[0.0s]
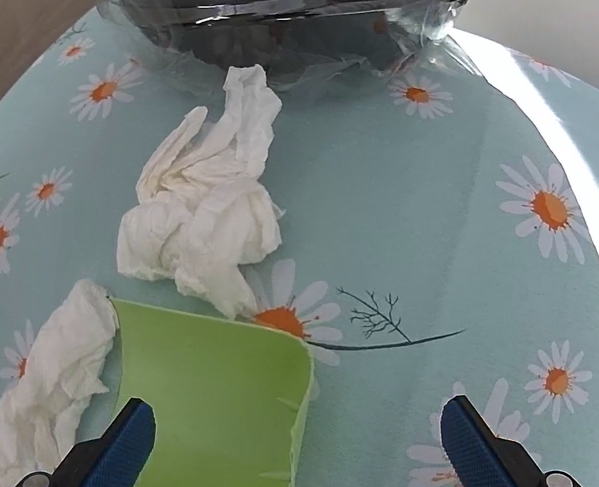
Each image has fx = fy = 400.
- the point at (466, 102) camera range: 21.9 cm.
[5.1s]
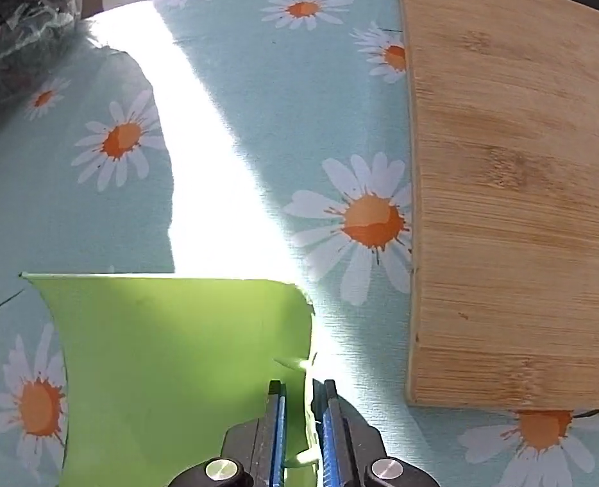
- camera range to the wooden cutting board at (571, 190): 12.7 cm.
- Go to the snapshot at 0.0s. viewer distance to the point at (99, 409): 15.1 cm.
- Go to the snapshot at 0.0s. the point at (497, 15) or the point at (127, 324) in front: The point at (127, 324).
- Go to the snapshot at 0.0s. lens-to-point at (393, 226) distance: 18.2 cm.
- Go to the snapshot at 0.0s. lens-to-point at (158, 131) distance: 22.5 cm.
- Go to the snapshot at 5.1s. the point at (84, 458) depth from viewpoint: 12.3 cm.
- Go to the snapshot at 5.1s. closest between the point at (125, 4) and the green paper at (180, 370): The green paper at (180, 370).
